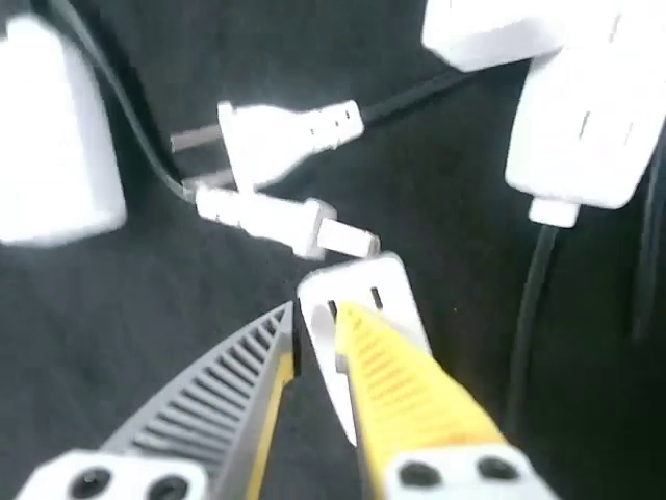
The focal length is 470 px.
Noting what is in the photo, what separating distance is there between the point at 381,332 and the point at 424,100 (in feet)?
0.20

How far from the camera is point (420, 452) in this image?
0.08m

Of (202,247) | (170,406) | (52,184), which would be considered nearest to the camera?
(170,406)

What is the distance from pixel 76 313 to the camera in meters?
0.14

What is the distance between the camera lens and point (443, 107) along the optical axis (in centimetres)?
12.7

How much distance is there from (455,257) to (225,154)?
0.231 feet

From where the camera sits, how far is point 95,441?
14.9 cm

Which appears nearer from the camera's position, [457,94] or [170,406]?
[170,406]

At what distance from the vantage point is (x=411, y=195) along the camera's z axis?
0.13 metres

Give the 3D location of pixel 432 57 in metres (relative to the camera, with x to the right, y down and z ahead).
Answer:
(0.029, -0.049, 0.125)

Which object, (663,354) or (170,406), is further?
(663,354)

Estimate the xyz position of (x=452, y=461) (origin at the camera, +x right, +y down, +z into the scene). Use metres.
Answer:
(0.020, 0.034, 0.074)

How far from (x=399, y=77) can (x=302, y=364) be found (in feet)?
0.28

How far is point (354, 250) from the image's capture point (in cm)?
12.1

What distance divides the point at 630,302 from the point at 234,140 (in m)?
0.12

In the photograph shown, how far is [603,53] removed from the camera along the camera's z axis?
0.323 feet

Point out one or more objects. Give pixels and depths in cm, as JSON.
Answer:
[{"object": "small socket", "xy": [364, 286], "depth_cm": 12.7}, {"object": "slim plug", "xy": [265, 214], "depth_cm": 11.9}, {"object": "broad socket", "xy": [583, 116], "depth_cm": 10.4}, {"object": "two-prong plug", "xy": [286, 127], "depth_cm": 12.2}]

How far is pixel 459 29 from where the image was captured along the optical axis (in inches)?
4.21
